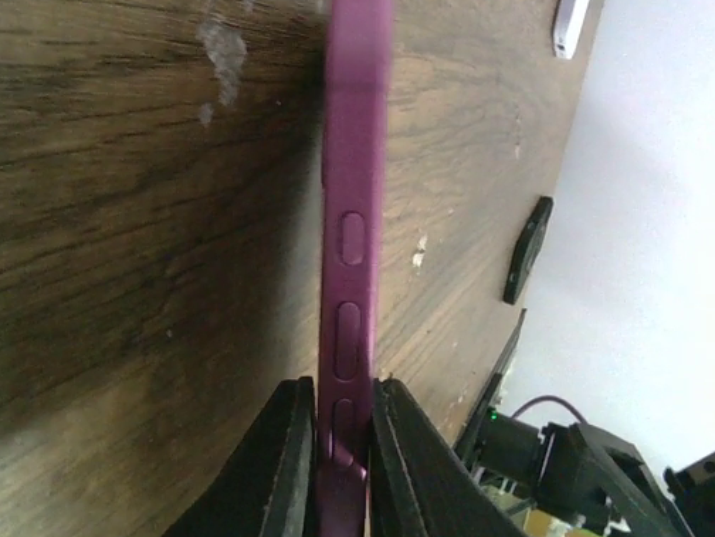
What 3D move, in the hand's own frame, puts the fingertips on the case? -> 0.2 cm to the right, then 4.2 cm up, then 0.1 cm back
